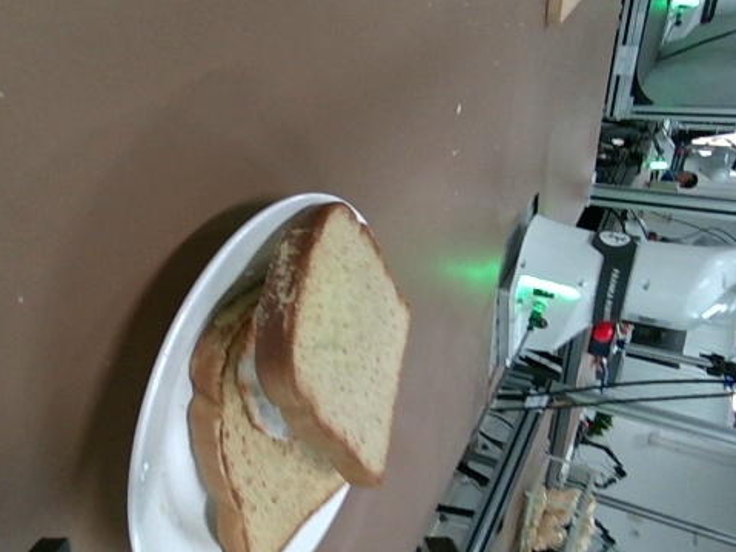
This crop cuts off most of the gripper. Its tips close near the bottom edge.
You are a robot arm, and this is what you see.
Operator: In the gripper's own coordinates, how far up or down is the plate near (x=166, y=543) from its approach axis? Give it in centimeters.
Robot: 4cm down
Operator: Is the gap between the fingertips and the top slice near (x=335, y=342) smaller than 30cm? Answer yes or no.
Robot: Yes
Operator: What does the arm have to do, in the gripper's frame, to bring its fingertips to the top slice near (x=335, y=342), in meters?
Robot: 0.03m right, then 0.04m up, then 0.11m forward
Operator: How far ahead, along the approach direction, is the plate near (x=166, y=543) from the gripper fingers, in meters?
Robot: 0.09m
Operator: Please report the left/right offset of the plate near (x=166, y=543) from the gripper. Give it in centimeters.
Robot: 4cm left
